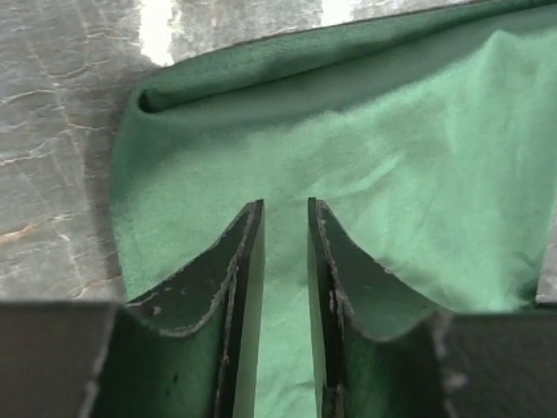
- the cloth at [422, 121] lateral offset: 6.1 centimetres right
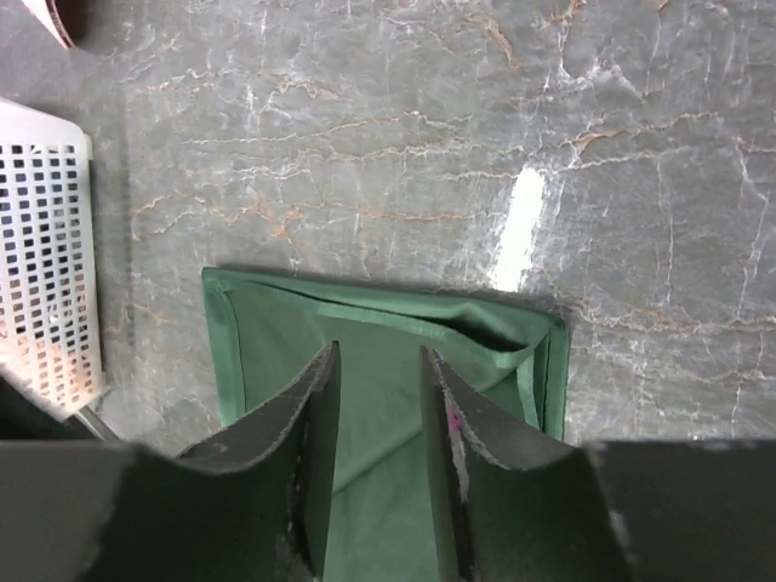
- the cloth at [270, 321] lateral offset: 7.2 centimetres left
